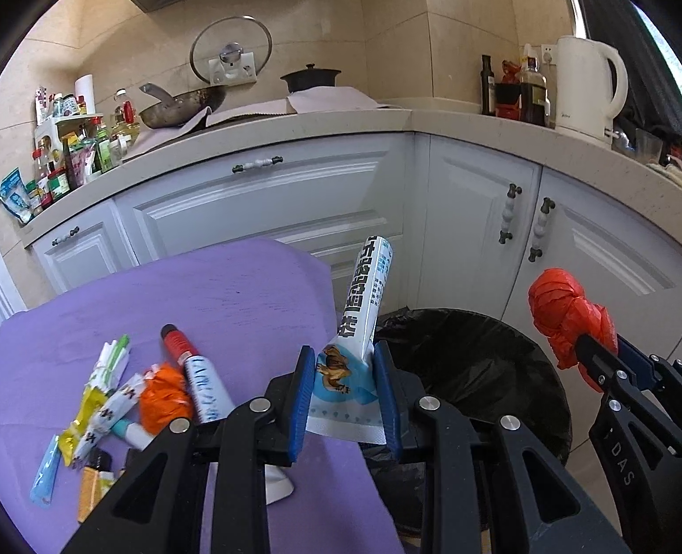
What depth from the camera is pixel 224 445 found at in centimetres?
5.4

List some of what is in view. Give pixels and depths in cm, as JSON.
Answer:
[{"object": "crumpled orange wad", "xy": [164, 400], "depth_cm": 13.6}, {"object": "red-capped tube", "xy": [194, 374], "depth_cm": 14.3}, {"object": "purple cloth", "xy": [234, 299], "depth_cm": 26.9}]

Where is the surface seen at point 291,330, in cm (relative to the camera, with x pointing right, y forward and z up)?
(-4.2, 22.7, -4.6)

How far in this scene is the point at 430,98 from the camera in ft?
2.17

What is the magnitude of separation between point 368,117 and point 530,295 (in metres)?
0.58

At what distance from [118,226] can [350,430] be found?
72.7 centimetres

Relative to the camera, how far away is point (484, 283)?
550mm

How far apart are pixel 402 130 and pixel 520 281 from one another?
464 mm

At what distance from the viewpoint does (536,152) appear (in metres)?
0.30

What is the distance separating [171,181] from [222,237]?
0.20 metres

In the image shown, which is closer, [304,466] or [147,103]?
[304,466]

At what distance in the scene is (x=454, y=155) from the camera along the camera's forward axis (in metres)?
0.54

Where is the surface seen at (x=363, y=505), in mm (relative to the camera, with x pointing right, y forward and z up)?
(12, 108, -125)

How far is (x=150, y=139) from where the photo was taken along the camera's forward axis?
556 mm

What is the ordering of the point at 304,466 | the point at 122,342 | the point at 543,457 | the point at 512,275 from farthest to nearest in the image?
the point at 512,275
the point at 122,342
the point at 304,466
the point at 543,457

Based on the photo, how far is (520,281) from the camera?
0.44 metres

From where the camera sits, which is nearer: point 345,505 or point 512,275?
point 345,505

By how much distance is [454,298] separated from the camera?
2.241 feet
